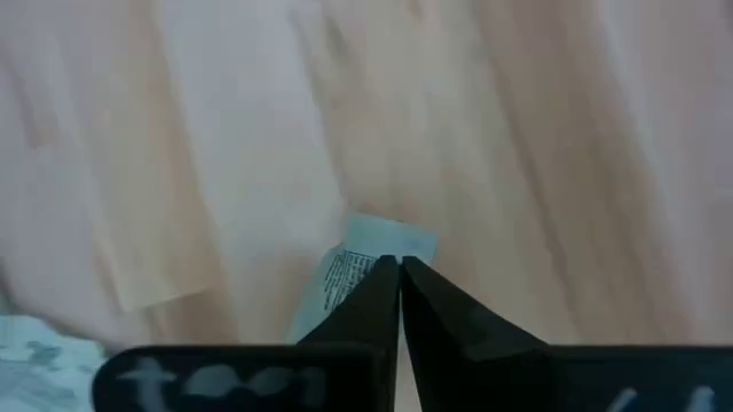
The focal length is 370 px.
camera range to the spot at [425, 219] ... 0.104 meters
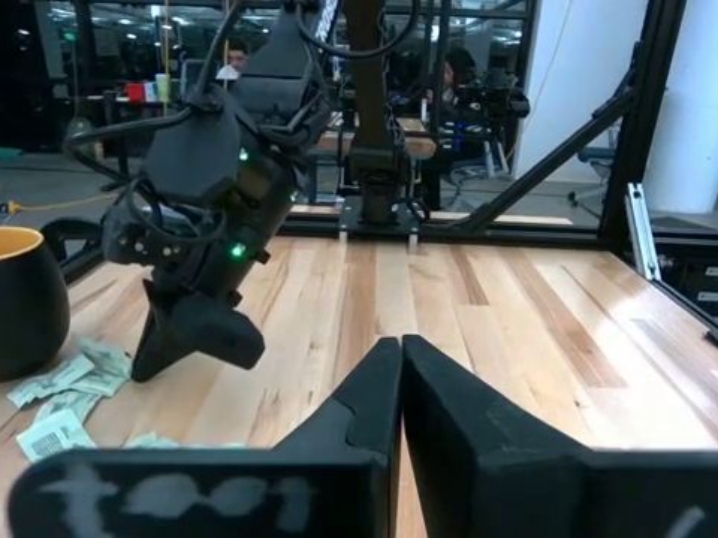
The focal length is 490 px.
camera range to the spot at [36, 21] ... 4.028 meters
